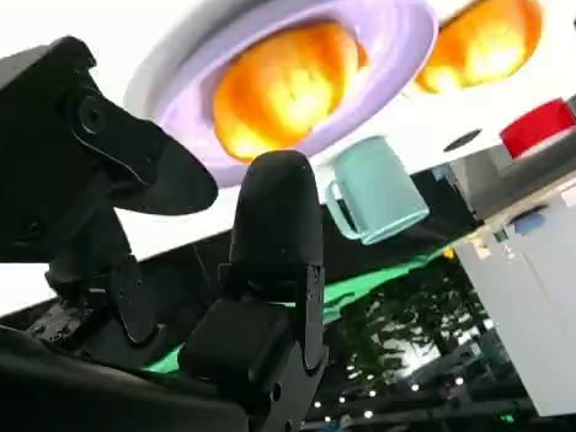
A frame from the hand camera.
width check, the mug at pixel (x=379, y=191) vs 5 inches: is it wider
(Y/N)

N

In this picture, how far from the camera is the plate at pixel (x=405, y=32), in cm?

Roughly 30.2 centimetres.

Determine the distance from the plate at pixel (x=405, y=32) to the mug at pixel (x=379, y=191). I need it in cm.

Roughly 20.6 centimetres.

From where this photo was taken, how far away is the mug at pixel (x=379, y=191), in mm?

Its depth is about 495 millimetres.

